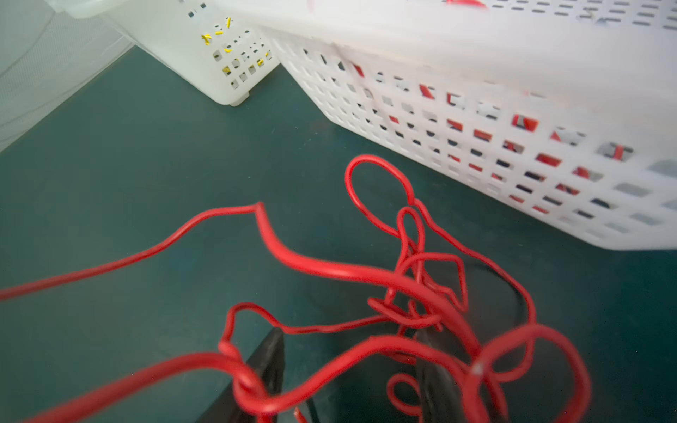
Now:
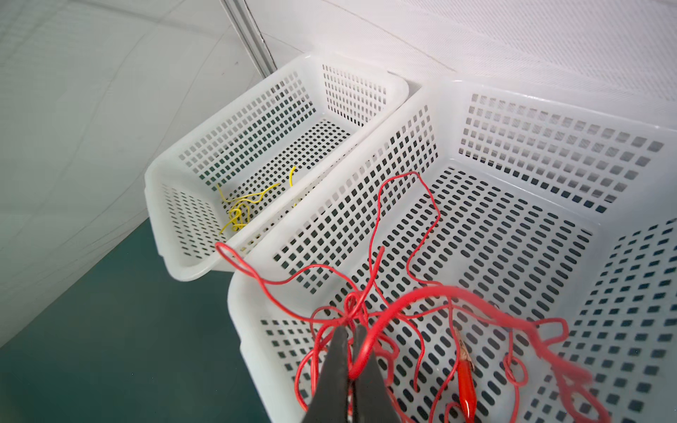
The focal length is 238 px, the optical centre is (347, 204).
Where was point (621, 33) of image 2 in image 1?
out of view
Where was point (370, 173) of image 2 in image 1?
out of view
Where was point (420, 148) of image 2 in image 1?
out of view
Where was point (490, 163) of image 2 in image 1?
out of view
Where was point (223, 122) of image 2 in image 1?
out of view
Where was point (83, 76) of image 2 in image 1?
out of view
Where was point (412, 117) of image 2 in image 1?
out of view
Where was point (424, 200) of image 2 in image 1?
out of view
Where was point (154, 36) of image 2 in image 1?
out of view
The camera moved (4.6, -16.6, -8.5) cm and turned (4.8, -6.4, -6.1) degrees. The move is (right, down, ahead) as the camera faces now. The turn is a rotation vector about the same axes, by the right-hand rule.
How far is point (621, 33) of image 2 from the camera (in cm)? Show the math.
In image 1: out of view, so can't triangulate
Depth ≈ 19.3 cm
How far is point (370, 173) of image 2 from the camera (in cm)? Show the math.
In image 1: out of view, so can't triangulate
Depth ≈ 28.5 cm
